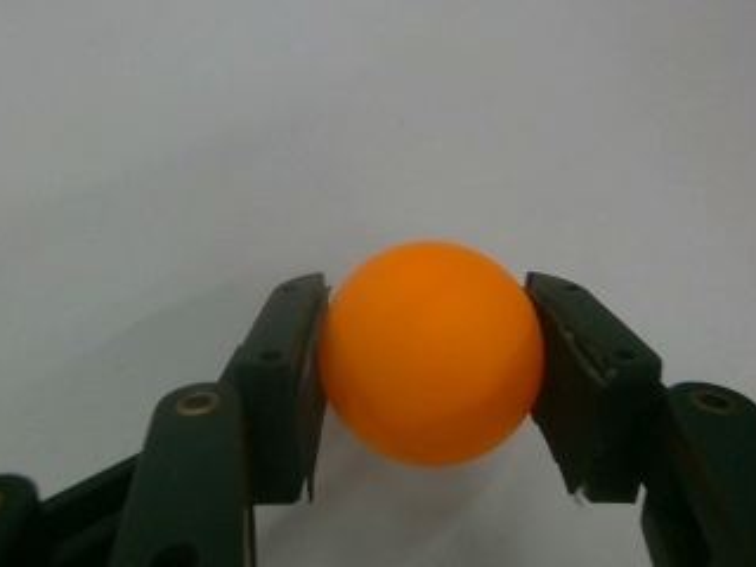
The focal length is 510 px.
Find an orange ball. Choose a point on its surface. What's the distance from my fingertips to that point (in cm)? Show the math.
Where the fingertips would meet: at (419, 317), depth: about 11.4 cm
Orange ball: at (433, 334), depth: about 6.9 cm
Forward = object depth - fingertip depth = 6.9 - 11.4 = -4.5 cm
Right of the fingertips: about -0.2 cm
Down from the fingertips: about -0.1 cm
Straight-line distance = sqrt(forward^2 + right^2 + down^2) = sqrt((-4.5)^2 + (-0.2)^2 + (-0.1)^2) = 4.5 cm
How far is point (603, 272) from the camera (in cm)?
16.6
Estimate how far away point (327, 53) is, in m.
0.19
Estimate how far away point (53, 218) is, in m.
0.14
